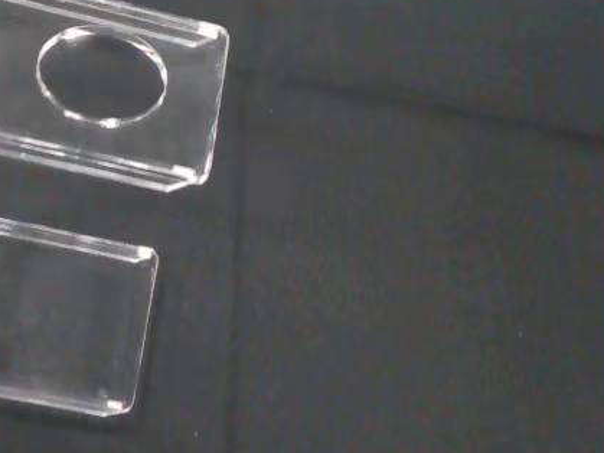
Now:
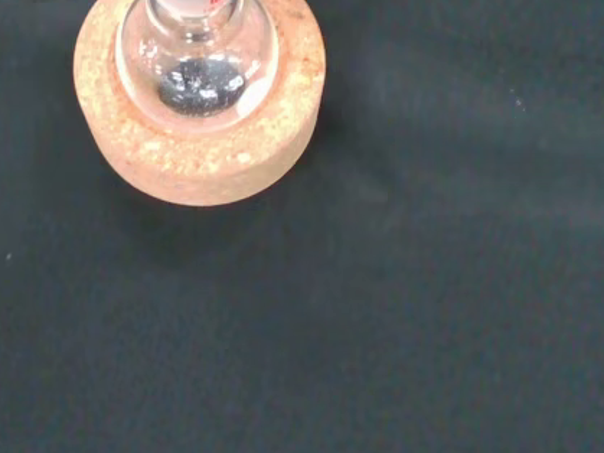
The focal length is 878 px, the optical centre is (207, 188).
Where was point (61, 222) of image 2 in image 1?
out of view
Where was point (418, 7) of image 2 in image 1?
out of view
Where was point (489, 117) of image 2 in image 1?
out of view
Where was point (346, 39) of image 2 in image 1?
out of view
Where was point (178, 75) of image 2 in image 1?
out of view
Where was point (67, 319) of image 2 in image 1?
out of view
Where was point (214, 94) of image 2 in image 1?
out of view
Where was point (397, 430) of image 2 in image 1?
out of view
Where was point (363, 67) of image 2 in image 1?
out of view
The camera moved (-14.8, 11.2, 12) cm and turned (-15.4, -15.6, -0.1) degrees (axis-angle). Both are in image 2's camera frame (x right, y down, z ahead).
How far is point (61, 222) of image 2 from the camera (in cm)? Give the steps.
In image 1: out of view, so can't triangulate
Estimated depth ≈ 29.0 cm
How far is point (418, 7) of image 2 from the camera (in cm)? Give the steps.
In image 1: out of view, so can't triangulate
Estimated depth ≈ 31.4 cm
